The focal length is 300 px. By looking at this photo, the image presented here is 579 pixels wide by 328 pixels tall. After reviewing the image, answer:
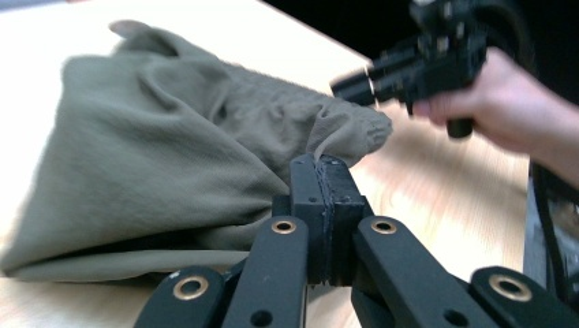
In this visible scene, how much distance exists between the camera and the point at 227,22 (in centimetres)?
43.8

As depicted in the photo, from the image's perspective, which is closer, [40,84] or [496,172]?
[40,84]

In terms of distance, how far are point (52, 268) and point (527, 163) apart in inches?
19.98

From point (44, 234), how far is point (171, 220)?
2.26 inches

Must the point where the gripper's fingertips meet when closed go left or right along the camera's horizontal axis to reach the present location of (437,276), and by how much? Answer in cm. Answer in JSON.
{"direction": "right", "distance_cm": 1.9}

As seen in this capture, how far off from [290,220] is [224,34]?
0.400m

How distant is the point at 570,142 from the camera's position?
0.248 meters

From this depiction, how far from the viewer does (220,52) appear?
0.384m

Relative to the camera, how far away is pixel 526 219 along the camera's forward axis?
1.060 ft

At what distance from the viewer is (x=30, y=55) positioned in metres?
0.295

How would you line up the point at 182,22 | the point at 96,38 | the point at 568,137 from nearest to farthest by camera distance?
the point at 568,137 → the point at 96,38 → the point at 182,22

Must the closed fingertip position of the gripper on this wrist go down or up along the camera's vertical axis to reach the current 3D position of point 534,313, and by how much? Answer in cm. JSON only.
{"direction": "down", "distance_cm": 1.7}

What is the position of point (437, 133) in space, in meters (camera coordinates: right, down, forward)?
(0.193, -0.040, 0.385)

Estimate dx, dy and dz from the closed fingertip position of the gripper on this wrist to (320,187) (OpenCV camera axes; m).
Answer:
(0.000, 0.000, -0.020)

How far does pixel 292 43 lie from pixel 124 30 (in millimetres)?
226

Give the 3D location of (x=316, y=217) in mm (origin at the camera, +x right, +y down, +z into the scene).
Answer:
(8, 15, 85)

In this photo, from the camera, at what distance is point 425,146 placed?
36.0 centimetres

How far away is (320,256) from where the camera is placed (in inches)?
3.40

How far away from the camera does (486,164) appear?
36.9cm

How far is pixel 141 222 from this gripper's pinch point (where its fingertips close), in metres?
0.087

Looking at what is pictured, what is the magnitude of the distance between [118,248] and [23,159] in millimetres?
123

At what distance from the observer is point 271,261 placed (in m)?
0.062

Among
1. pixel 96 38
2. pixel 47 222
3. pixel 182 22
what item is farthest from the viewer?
pixel 182 22

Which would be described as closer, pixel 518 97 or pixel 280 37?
pixel 518 97

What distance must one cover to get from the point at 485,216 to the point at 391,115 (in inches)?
6.24

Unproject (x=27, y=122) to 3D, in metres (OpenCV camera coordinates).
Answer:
(-0.218, -0.035, 0.244)

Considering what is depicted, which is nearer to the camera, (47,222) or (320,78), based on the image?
(47,222)
